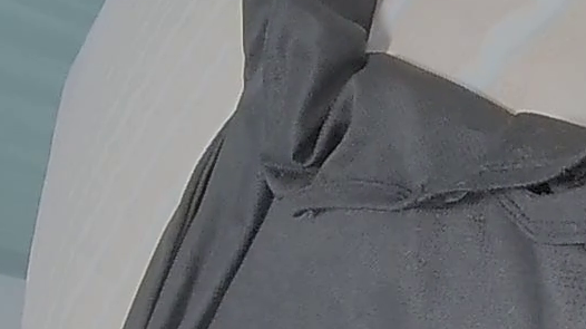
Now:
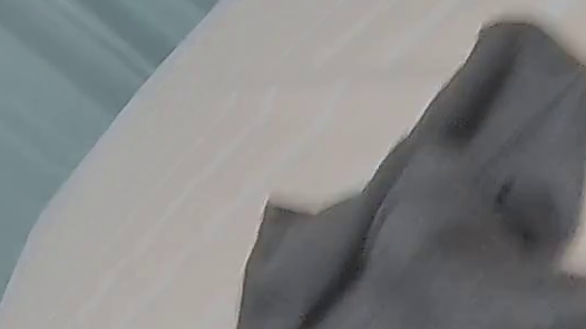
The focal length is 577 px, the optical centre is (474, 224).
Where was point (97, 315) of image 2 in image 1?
[128, 131]
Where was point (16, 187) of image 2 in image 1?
[44, 58]
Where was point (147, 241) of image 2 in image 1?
[152, 76]
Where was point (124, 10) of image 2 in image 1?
out of view
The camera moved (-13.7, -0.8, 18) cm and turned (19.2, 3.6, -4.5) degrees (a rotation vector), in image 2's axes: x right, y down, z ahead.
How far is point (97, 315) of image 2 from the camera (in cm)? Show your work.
Match in image 1: (128, 131)
Lens distortion: too large to triangulate
Depth by eye ~ 37.2 cm
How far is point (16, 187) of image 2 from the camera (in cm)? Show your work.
Match in image 1: (44, 58)
Lens distortion: too large to triangulate
Depth by eye ~ 135.0 cm
